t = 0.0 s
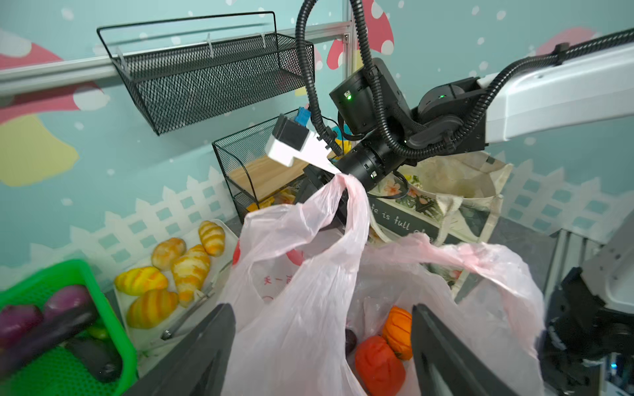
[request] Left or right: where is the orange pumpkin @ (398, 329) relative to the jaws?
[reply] right
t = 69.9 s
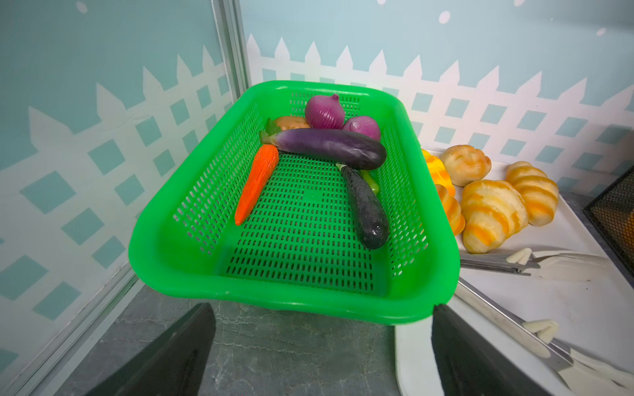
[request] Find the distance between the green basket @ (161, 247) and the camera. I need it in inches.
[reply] 7.1 inches
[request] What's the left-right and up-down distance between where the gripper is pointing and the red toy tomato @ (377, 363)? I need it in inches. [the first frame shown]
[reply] right by 3.4 inches, down by 11.0 inches
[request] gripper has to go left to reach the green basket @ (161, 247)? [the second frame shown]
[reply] yep
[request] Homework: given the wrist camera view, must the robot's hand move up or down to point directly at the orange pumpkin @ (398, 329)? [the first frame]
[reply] down
